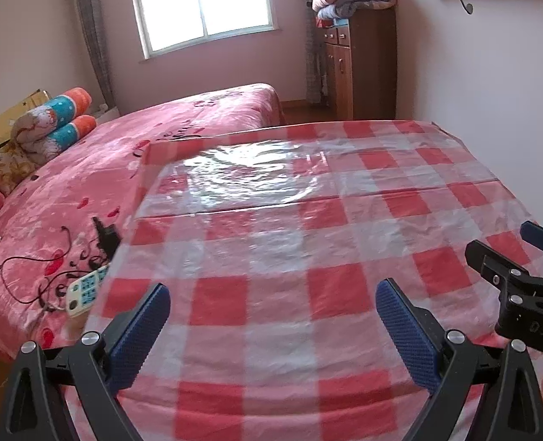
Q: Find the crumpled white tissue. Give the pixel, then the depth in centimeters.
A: I can't spot any crumpled white tissue.
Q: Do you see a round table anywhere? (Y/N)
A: N
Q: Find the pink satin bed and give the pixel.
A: (66, 206)
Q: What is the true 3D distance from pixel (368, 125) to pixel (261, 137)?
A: Straight line: 21.8 centimetres.
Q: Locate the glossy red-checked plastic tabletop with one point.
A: (276, 231)
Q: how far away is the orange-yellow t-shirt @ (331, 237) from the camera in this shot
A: The camera can't see the orange-yellow t-shirt from here.
